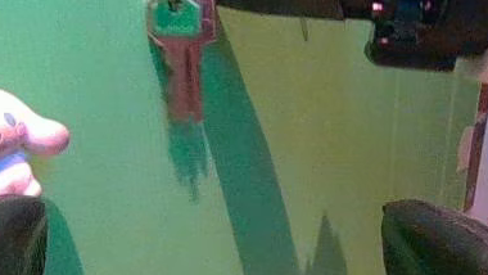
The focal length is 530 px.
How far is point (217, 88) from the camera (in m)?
0.235
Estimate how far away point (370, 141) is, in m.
0.343
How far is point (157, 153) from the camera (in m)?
0.218
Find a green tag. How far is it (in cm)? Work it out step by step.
Location: (175, 17)
Edges: (148, 13), (202, 13)
Span in the image = 202 - 148 = 54 px
Real span ≈ 2.1 cm
Distance = focal length · real span / span in the image = 530 · 2.1 / 54 = 20.6 cm
